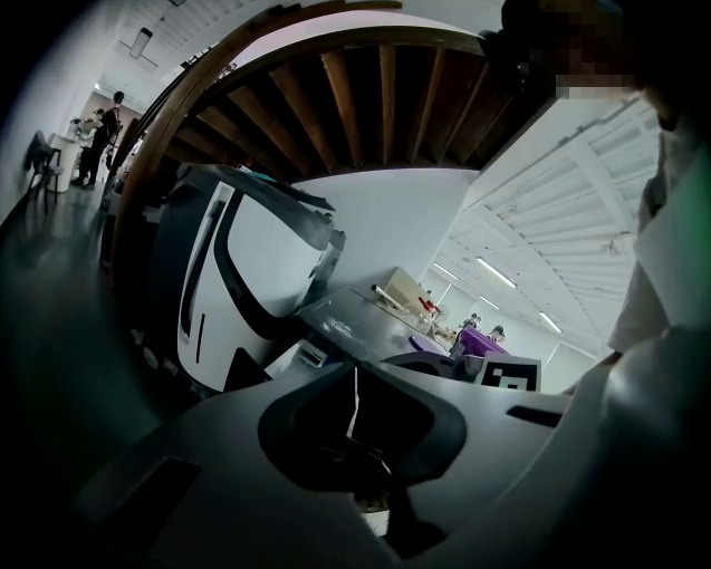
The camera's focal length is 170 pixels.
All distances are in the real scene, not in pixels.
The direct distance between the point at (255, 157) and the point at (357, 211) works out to 1.1m.
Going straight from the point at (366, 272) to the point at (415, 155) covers 1.3m.
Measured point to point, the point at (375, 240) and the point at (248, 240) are 1.4m apart.
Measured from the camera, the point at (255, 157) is 1.1m away.
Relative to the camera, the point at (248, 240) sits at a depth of 0.4m.
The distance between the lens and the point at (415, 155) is 1.3m.
